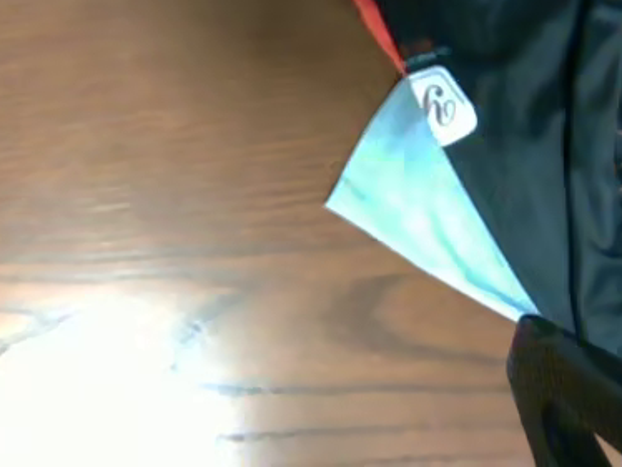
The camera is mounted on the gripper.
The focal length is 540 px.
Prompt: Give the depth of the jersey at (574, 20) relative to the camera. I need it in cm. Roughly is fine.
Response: Close to 25 cm.

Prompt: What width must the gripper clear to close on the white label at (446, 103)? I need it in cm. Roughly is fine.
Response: 2 cm, roughly.

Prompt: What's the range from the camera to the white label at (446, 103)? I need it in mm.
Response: I'd estimate 251 mm.

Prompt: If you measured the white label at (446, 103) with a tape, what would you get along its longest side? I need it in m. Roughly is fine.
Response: 0.04 m, roughly.

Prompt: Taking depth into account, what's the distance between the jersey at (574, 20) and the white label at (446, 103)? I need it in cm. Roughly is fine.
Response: About 7 cm, straight-line.

